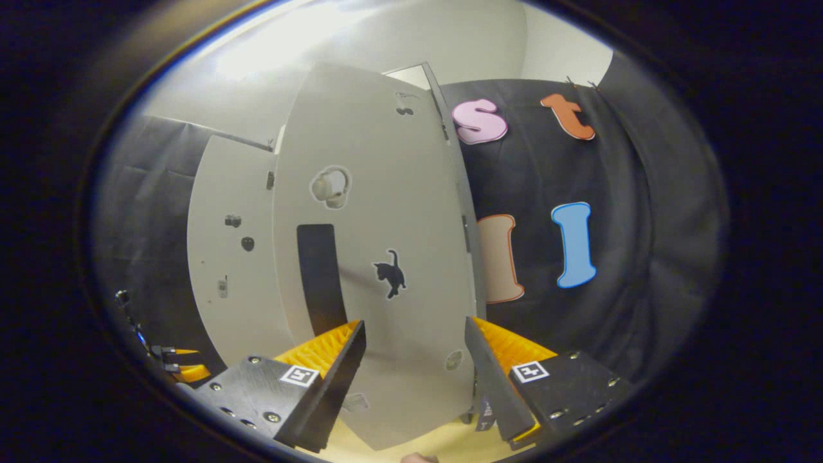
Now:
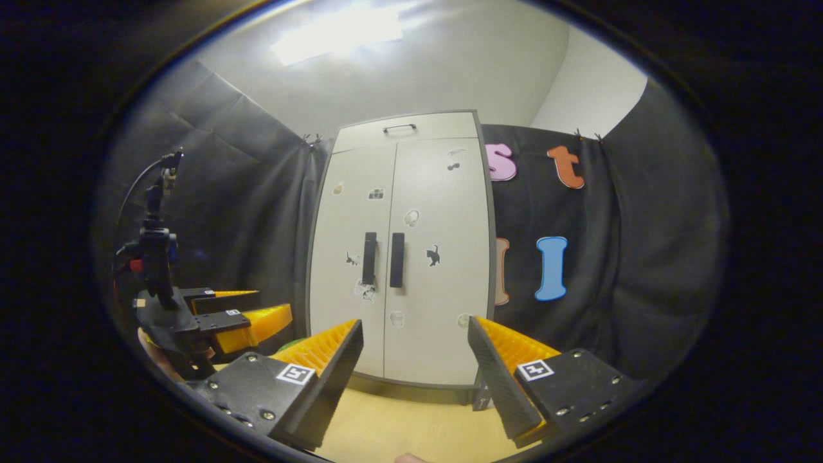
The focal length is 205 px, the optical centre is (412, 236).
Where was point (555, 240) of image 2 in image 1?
[574, 208]
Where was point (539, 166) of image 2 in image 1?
[534, 118]
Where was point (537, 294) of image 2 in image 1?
[560, 280]
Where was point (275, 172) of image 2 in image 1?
hidden
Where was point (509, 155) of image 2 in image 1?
[494, 111]
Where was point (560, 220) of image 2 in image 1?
[577, 182]
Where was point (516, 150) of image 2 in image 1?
[502, 104]
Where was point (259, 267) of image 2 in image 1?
hidden
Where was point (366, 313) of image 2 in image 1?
hidden
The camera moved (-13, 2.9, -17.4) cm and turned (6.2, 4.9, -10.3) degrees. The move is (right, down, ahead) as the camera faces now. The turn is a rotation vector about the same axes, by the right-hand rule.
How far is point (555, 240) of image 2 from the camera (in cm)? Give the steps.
Match in image 1: (574, 208)
Lens distortion: too large to triangulate
Estimated depth ≈ 75.3 cm
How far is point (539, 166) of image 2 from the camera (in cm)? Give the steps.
Match in image 1: (534, 118)
Lens distortion: too large to triangulate
Estimated depth ≈ 82.3 cm
